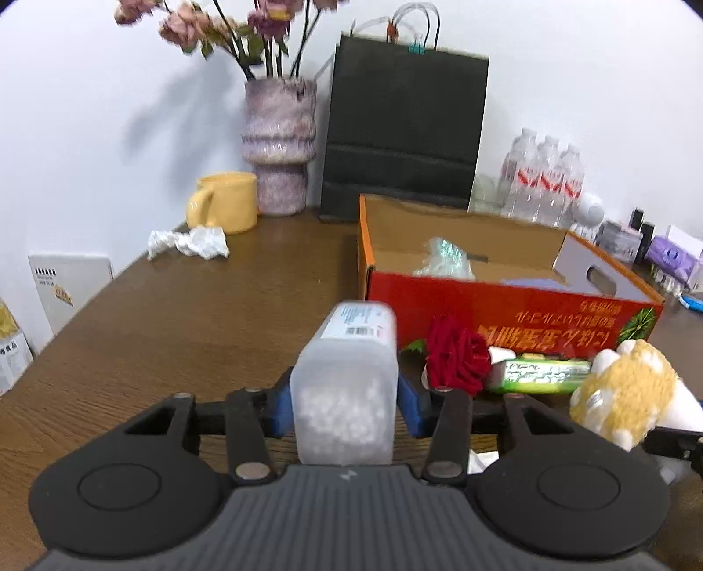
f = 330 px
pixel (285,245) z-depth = 438mm
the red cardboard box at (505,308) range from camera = 228mm
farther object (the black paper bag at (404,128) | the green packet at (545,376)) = The black paper bag
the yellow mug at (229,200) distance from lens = 436mm
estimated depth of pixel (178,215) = 656mm
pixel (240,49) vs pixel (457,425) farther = Pixel (240,49)
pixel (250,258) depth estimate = 393mm
